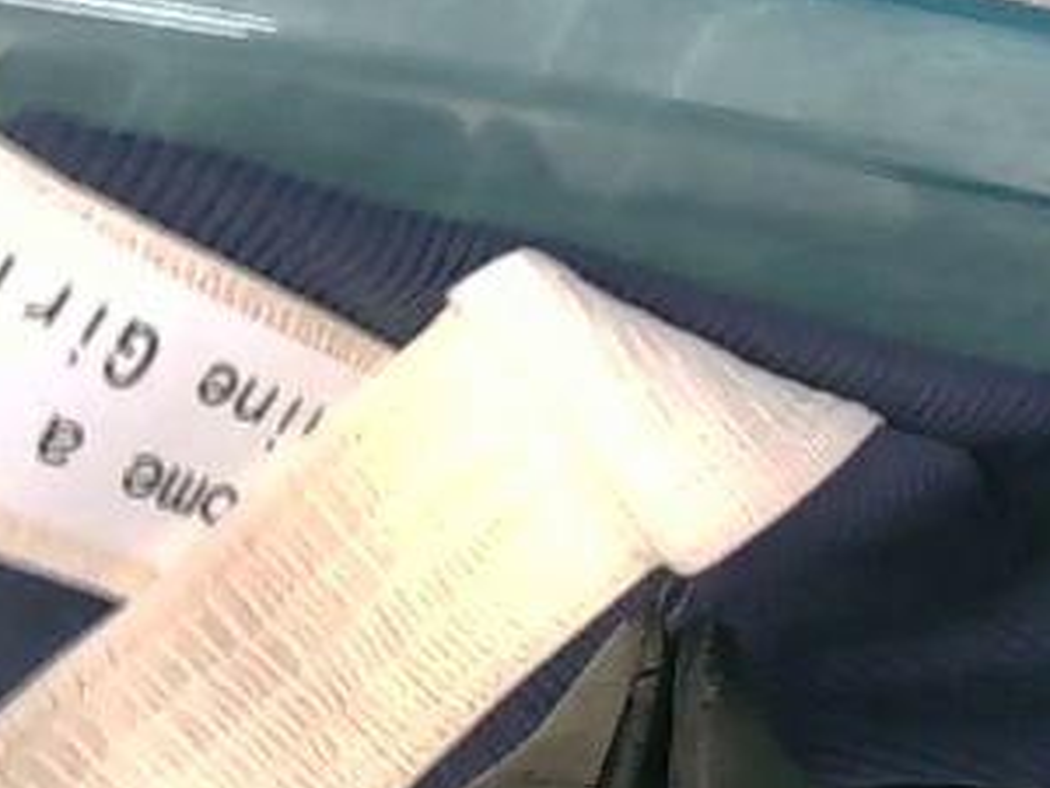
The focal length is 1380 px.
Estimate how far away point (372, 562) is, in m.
0.159
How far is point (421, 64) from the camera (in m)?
0.180
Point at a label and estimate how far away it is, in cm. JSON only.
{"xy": [22, 365], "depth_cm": 15.9}
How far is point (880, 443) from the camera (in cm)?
16.6
